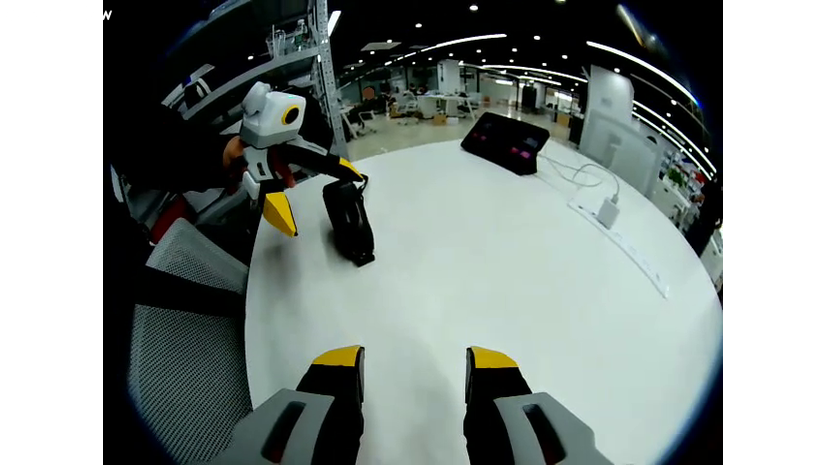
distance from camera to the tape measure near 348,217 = 237 millimeters
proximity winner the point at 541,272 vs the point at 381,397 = the point at 381,397
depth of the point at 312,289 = 227 millimeters
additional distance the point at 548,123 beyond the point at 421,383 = 3381 millimeters
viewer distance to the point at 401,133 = 3014 millimeters
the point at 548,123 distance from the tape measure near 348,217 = 5541 millimeters
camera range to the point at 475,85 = 3942 millimeters
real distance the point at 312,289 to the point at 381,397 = 152 millimeters
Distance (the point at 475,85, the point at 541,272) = 5818 millimeters
